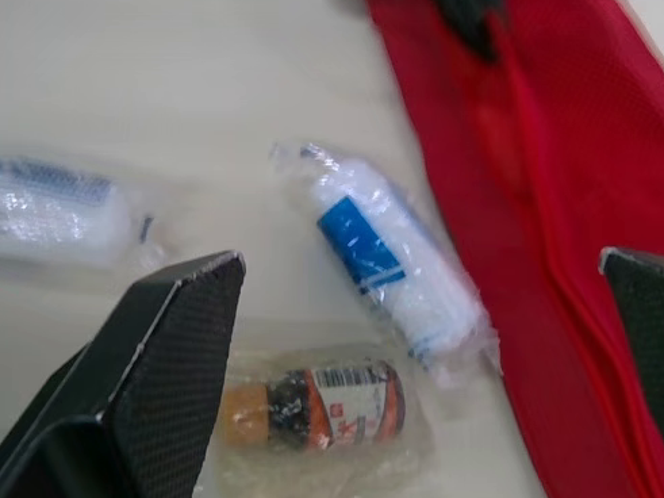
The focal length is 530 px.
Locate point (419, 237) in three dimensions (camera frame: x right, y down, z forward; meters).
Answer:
(0.034, -0.004, 0.200)

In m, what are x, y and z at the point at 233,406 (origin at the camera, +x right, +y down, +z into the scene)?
(-0.032, 0.051, 0.175)

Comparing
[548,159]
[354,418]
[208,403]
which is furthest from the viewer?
[548,159]

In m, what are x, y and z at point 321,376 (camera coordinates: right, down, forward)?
(-0.004, 0.044, 0.183)

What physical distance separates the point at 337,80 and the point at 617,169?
0.468 ft

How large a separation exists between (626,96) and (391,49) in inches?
5.02

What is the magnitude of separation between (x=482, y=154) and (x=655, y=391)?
17.3cm

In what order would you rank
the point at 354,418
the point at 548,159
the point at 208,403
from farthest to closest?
the point at 548,159 → the point at 354,418 → the point at 208,403

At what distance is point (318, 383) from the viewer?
0.180 meters

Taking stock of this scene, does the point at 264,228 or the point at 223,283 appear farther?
the point at 264,228

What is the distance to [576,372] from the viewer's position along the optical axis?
0.680 feet

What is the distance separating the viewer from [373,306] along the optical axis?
0.207 m

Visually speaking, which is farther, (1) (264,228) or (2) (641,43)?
(2) (641,43)

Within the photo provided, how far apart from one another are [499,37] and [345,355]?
17.3cm

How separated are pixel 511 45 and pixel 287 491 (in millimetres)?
227

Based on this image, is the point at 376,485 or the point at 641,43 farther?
the point at 641,43

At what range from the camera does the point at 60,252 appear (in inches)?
7.15

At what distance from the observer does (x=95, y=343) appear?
6.7cm

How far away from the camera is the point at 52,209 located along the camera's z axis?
6.89 inches

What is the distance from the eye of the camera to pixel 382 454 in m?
0.180

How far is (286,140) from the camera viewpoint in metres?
0.223

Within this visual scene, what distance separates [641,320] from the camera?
8.6 cm

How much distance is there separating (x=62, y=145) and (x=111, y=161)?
0.018 metres
